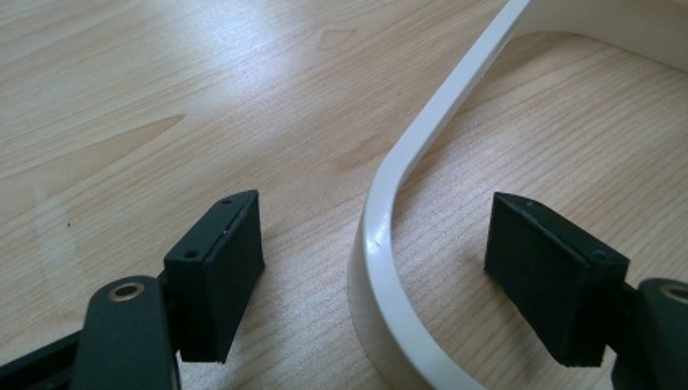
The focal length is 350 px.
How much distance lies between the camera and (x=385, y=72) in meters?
0.147

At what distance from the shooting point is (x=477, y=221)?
11.4 centimetres

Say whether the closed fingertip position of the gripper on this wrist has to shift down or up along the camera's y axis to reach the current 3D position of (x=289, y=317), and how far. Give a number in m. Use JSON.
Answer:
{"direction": "down", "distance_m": 0.027}

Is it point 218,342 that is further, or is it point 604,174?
point 604,174

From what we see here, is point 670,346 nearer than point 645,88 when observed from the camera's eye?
Yes

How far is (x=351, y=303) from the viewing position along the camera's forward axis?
0.322 ft

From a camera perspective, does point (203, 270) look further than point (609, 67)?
No

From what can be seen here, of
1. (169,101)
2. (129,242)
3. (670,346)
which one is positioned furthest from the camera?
(169,101)

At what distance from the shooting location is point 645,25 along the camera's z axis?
0.489 feet

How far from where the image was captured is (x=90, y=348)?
50 mm

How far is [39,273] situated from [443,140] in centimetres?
13.7

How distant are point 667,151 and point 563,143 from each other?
1.48 inches

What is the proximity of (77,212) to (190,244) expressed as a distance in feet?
0.242

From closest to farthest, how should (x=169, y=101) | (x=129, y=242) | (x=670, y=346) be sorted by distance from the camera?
(x=670, y=346), (x=129, y=242), (x=169, y=101)

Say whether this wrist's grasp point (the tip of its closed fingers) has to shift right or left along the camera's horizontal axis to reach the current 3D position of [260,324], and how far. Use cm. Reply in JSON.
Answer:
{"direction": "left", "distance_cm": 3.3}

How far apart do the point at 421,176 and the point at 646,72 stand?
0.115 metres

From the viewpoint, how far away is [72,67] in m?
0.147

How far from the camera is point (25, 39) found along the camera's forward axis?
155mm

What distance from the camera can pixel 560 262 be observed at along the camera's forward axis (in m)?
0.067

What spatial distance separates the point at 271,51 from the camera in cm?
15.3

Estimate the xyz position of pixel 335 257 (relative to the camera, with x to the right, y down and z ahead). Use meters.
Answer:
(-0.003, 0.019, 0.107)

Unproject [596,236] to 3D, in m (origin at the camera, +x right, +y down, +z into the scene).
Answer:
(0.081, 0.013, 0.112)

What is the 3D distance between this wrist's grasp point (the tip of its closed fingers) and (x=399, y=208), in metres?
0.010

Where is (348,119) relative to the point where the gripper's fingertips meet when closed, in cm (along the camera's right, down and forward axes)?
(-0.8, -3.6, 2.1)

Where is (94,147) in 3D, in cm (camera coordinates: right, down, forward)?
(-9.0, -1.7, 12.7)

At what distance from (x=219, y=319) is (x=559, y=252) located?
0.218ft

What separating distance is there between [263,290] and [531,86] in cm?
13.0
